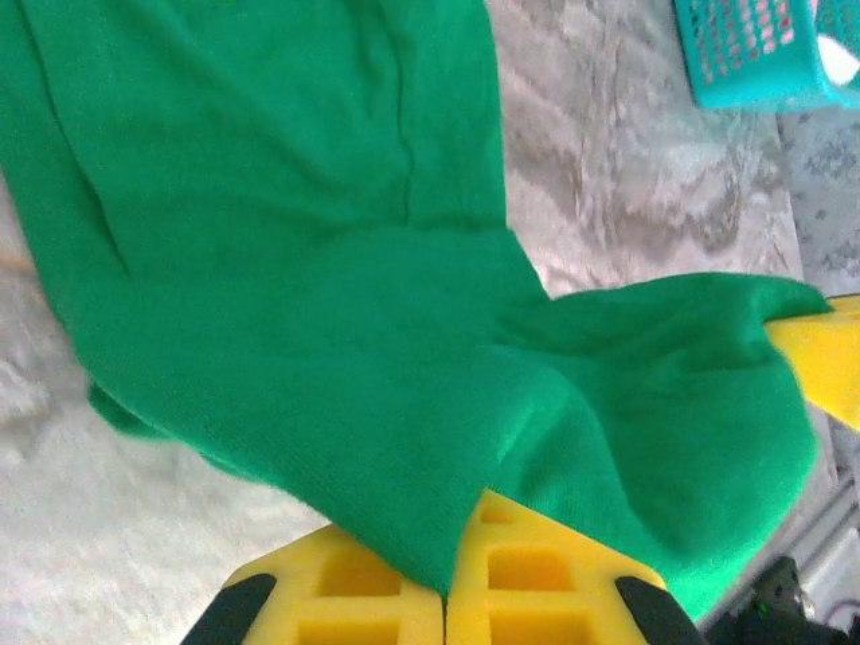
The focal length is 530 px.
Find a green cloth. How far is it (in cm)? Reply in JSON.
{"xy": [293, 289], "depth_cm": 22.3}
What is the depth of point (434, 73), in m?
0.28
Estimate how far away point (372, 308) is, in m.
0.23
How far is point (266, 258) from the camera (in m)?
0.22
